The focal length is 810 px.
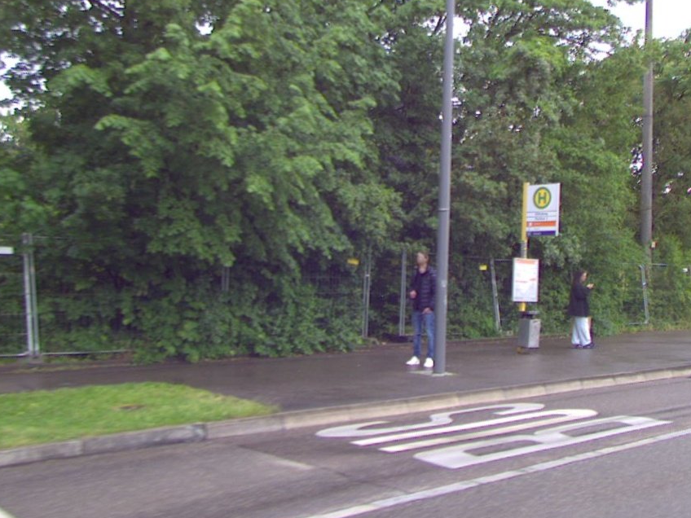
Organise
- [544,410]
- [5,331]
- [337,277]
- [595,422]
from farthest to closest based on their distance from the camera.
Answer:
[337,277], [5,331], [544,410], [595,422]

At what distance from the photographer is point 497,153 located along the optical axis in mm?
18550

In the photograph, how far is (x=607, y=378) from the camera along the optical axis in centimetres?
1328

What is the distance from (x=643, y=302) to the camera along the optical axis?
2508 cm

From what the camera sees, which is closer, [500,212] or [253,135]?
[253,135]

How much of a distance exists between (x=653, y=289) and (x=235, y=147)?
1777cm

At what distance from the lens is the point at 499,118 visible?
17.8 m

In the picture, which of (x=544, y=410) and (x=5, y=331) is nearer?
(x=544, y=410)

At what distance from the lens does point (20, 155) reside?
532 inches

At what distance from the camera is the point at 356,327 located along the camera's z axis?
55.4 feet

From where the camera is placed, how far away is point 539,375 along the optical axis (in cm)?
1249

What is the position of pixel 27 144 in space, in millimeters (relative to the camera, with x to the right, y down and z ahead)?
(-5245, -1810, 13306)

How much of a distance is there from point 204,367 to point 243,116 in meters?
4.14

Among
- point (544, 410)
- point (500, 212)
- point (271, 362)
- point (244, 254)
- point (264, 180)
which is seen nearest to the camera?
point (544, 410)

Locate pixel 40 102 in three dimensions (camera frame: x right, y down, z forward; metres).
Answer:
(-4.96, -2.45, 13.15)

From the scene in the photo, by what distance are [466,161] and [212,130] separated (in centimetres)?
845

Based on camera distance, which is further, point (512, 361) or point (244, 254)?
point (244, 254)

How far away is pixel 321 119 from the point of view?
1361 cm

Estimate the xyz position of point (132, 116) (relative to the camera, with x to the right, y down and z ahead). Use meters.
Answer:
(-3.25, -2.08, 12.31)

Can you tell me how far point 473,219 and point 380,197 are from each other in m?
2.48

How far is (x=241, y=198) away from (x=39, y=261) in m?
3.41

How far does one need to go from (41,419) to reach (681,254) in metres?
22.8

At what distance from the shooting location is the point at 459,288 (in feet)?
63.4
